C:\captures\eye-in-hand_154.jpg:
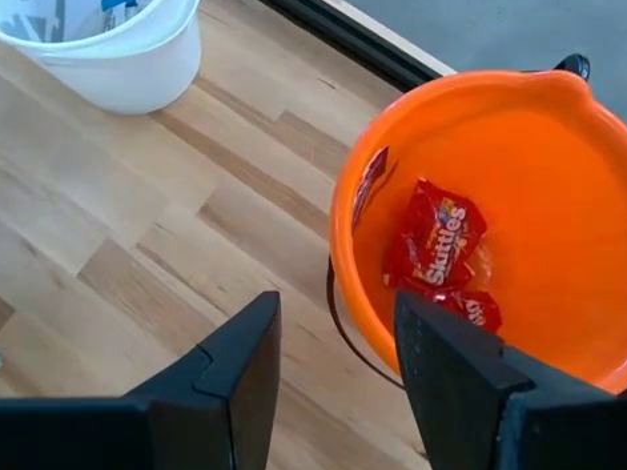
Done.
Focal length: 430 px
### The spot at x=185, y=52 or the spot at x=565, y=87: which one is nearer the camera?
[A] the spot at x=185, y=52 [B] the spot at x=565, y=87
[B]

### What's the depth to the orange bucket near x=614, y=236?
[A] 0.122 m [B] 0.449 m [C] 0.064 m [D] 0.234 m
[D]

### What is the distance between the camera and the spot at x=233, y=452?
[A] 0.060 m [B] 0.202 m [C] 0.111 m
[A]

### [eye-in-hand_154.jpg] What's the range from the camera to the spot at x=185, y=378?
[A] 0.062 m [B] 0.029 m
[A]

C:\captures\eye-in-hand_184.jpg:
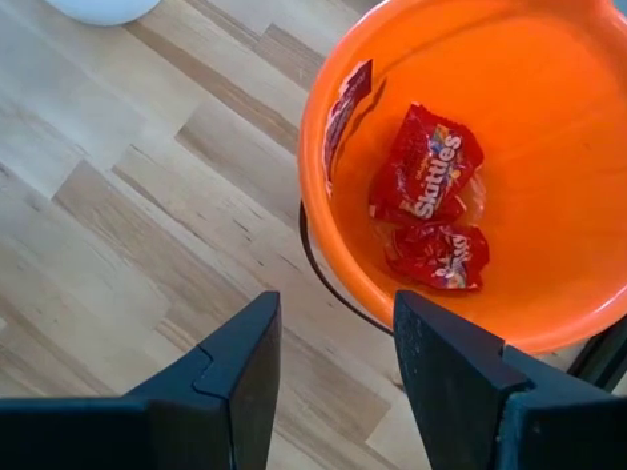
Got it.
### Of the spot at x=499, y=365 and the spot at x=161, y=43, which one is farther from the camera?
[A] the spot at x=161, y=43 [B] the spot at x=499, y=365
[A]

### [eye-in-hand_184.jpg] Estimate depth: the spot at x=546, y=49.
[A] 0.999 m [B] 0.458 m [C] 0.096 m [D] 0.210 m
[D]

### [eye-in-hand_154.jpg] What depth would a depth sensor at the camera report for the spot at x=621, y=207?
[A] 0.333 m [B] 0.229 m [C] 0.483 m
[B]

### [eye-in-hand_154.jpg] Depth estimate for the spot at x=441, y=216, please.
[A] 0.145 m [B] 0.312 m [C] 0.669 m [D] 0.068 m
[B]

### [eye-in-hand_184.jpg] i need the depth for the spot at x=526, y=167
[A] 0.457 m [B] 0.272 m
[B]

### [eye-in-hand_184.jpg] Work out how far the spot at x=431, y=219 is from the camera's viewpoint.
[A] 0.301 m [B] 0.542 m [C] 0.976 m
[A]

